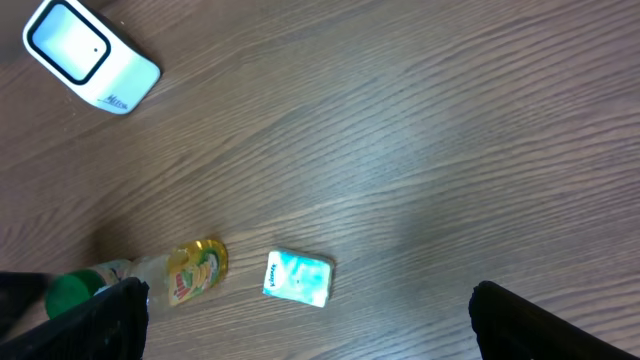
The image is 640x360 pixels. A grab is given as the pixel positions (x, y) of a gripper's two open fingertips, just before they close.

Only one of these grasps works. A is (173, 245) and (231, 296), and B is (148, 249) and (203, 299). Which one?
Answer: B

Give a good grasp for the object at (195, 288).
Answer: [[156, 242], [197, 310]]

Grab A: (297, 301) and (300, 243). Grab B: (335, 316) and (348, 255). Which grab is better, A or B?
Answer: A

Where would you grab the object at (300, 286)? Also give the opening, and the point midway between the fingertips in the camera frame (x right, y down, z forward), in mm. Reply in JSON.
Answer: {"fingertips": [[297, 303], [306, 244]], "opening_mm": 73, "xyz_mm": [-18, 114, 386]}

